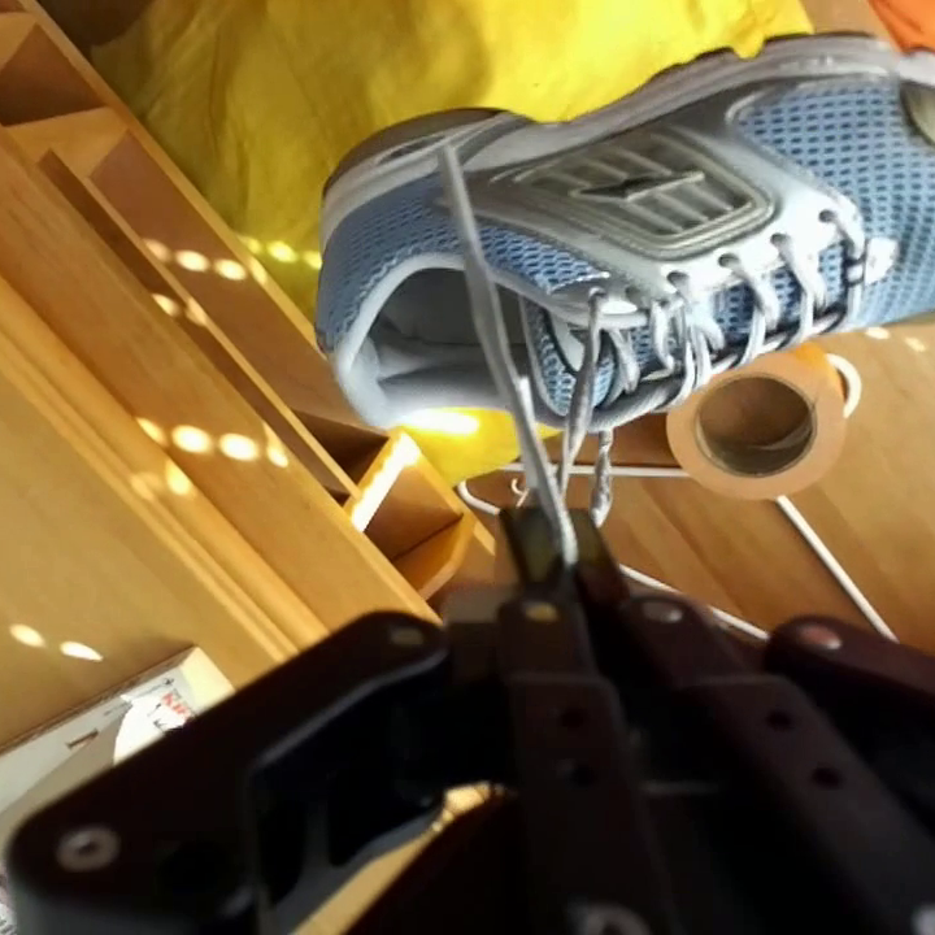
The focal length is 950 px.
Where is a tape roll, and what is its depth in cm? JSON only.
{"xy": [755, 433], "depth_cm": 71.1}
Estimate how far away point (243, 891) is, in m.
0.086
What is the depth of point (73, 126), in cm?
52.8
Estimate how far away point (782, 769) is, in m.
0.089
